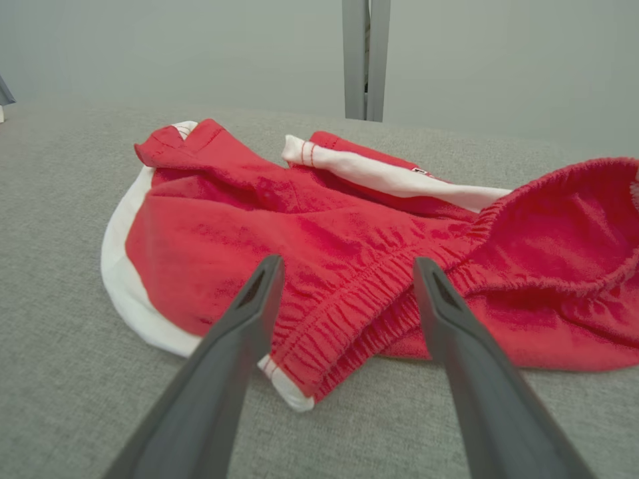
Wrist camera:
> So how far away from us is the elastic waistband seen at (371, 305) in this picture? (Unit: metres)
The elastic waistband seen at (371, 305) sits about 0.126 m away.
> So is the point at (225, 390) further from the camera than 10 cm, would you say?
no
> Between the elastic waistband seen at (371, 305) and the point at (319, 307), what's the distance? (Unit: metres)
It's about 0.020 m.
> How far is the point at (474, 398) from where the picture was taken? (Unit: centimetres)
6.4 cm from the camera.
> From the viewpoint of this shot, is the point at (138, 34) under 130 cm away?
yes
